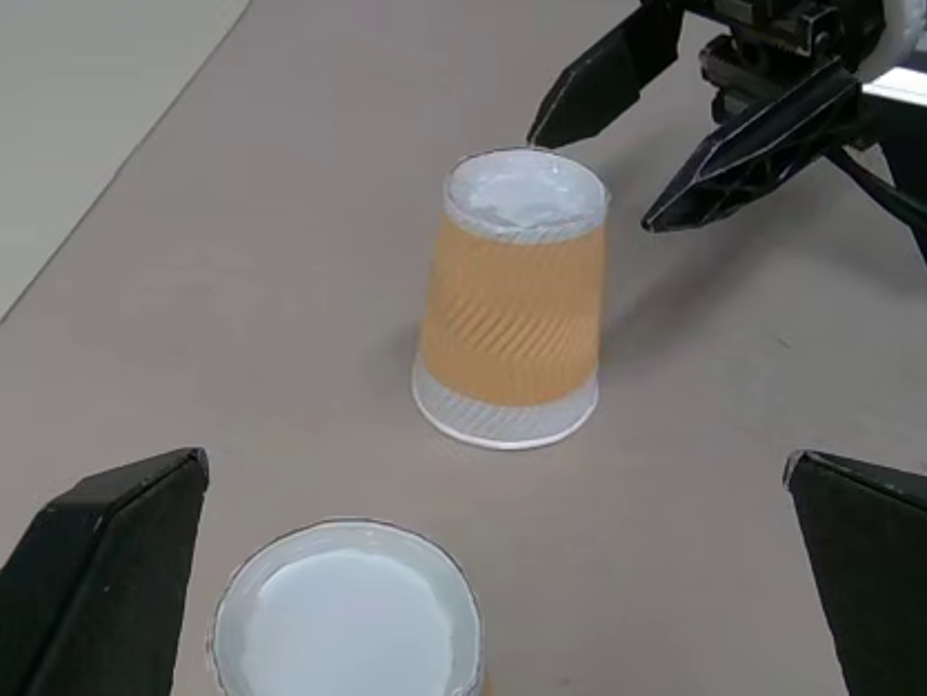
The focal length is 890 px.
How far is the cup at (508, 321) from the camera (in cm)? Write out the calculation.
True size ≈ 10.1 cm
Edge pixels: (501, 448), (519, 151)
Size in pixels = √((519 − 501)² + (448 − 151)²) = 298 px
Distance = focal length × true size ÷ size in pixels = 890 × 10.1 ÷ 298 = 30.2 cm
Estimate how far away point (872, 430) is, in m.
0.320
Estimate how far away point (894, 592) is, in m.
0.082
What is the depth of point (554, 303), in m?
0.284
